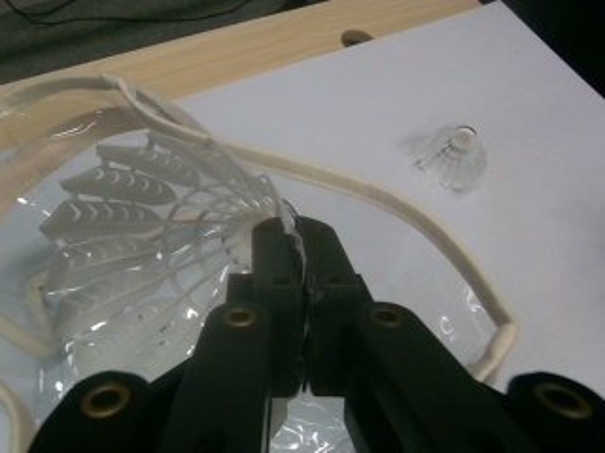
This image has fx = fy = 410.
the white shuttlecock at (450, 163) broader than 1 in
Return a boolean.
true
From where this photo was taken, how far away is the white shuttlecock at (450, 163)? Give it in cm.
The white shuttlecock at (450, 163) sits about 45.6 cm away.
